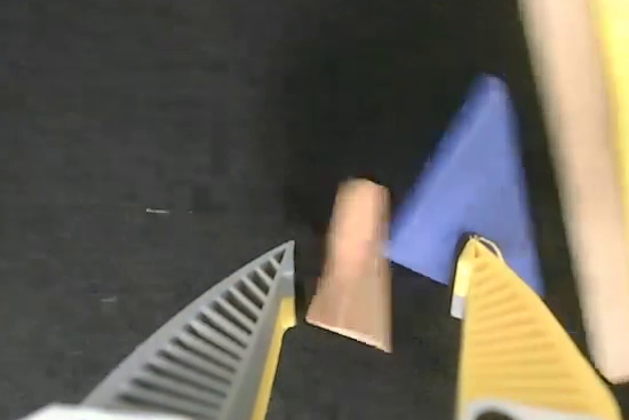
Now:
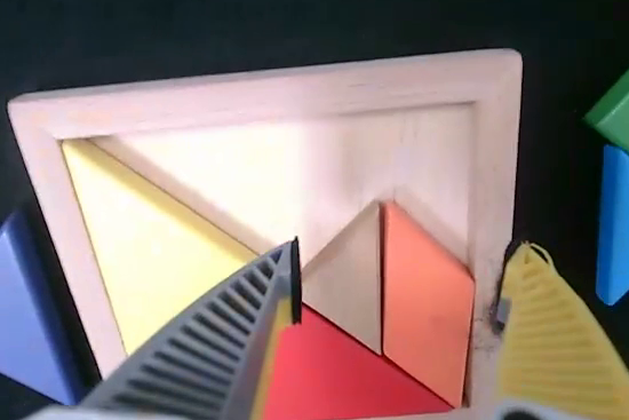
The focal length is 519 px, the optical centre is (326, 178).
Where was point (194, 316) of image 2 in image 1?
on the gripper
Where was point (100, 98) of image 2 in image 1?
out of view
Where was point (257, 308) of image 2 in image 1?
on the gripper
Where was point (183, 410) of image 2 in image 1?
on the gripper
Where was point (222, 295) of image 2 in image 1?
on the gripper
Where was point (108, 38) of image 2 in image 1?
out of view
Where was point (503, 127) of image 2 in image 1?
out of view
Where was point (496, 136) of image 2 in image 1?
out of view
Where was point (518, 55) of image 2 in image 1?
out of view
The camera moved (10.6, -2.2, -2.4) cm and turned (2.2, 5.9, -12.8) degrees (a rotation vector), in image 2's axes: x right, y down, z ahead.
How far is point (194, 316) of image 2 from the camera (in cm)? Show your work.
In image 1: it moves with the camera, so can't triangulate
Estimated depth ≈ 9.9 cm
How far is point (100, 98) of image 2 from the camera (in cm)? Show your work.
In image 1: out of view, so can't triangulate
Estimated depth ≈ 12.3 cm
